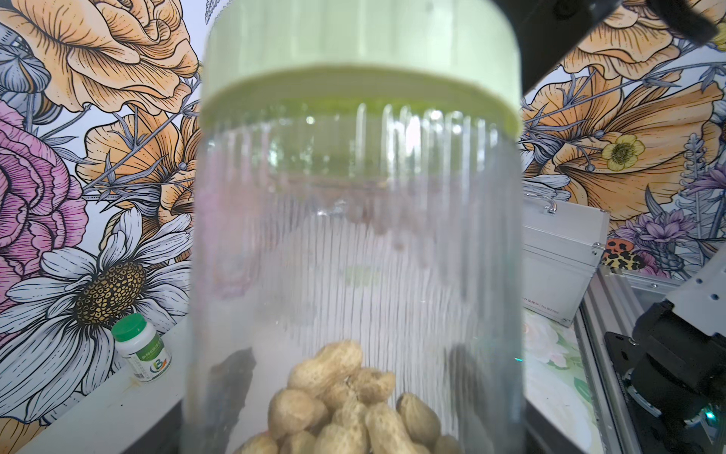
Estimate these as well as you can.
Q1. Pixel column 162, row 33 from pixel column 540, row 198, distance, in inches? No need to be exact.
A1. 30 in

Q2. what is distance of pixel column 525, row 190 to the camera
Measure in inches. No need to be exact.
A2. 22 in

Q3. i need the depth for pixel column 162, row 33
Measure in inches. No need to be exact.
A3. 17 in

